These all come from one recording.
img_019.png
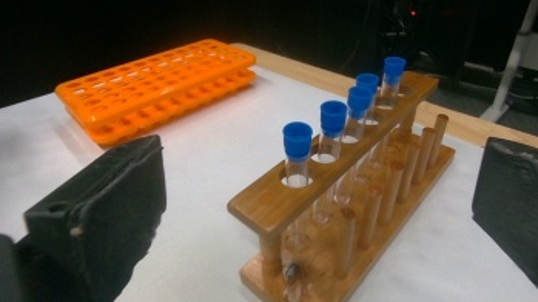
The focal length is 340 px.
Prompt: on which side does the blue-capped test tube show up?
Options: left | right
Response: right

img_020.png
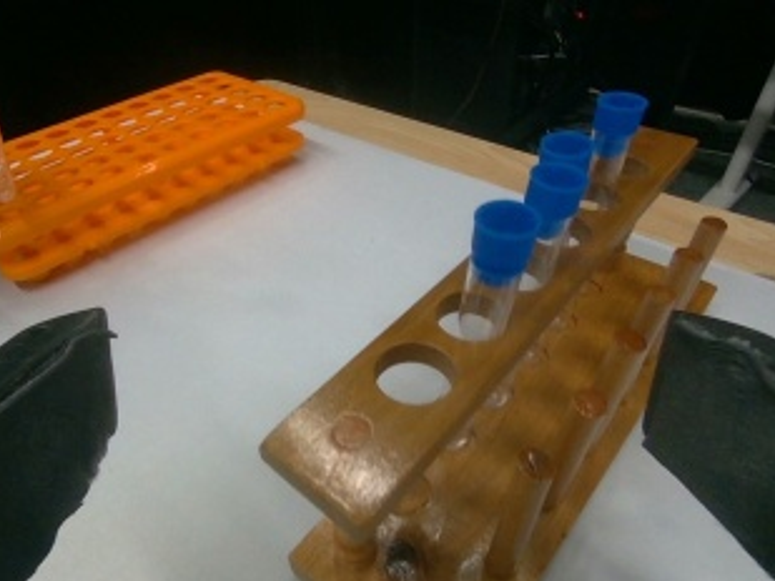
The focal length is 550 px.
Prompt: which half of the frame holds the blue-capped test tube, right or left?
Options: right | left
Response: right

